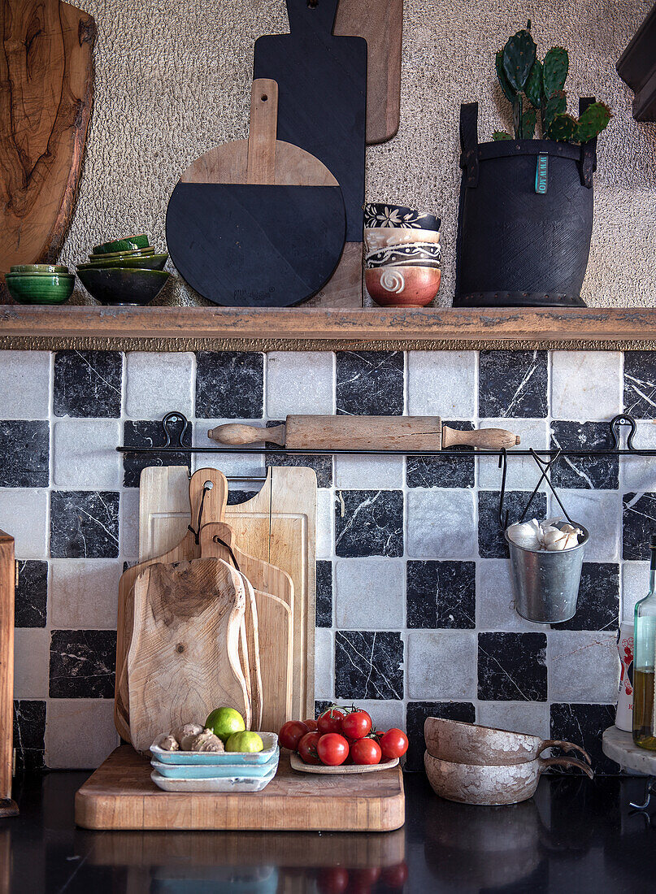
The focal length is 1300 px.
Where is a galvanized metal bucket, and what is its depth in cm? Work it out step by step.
Pixel: (546, 580)
Edges: (533, 622), (573, 522)
Size in pixels = sqrt((573 - 533)^2 + (622 - 522)^2) = 108 px
Actual size ≈ 14.8 cm
Distance = focal length * actual size / size in pixels = 1300 * 14.8 / 108 = 178.1 cm
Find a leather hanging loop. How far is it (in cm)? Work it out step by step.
Pixel: (587, 149)
Edges: (585, 97), (589, 188)
Size in pixels = sqrt((589 - 585)^2 + (188 - 97)^2) = 91 px
Actual size ≈ 13.0 cm
Distance = focal length * actual size / size in pixels = 1300 * 13.0 / 91 = 185.7 cm
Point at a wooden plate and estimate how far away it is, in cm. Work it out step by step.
Pixel: (340, 769)
Edges: (291, 766), (397, 765)
Size in pixels = sqrt((397 - 291)^2 + (766 - 765)^2) = 106 px
Actual size ≈ 14.3 cm
Distance = focal length * actual size / size in pixels = 1300 * 14.3 / 106 = 175.4 cm
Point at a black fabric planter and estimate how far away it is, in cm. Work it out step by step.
Pixel: (523, 221)
Edges: (521, 141), (523, 305)
Size in pixels = sqrt((523 - 521)^2 + (305 - 141)^2) = 164 px
Actual size ≈ 23.1 cm
Distance = focal length * actual size / size in pixels = 1300 * 23.1 / 164 = 183.1 cm
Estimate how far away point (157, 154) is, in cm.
196.0
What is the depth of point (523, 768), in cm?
177.8
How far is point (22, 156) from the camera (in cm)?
195.0
